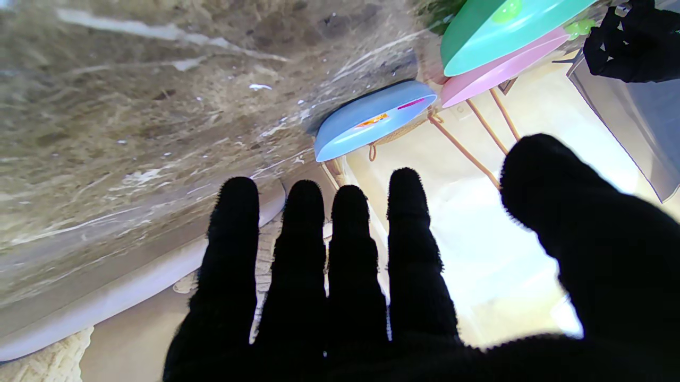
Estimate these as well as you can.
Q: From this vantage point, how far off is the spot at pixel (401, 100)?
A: approximately 0.26 meters
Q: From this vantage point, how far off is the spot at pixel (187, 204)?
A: approximately 0.35 meters
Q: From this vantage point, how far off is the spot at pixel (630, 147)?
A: approximately 0.68 meters
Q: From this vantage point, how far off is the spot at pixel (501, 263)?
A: approximately 0.61 meters
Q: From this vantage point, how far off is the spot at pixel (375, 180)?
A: approximately 0.64 meters
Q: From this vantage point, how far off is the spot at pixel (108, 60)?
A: approximately 0.10 meters
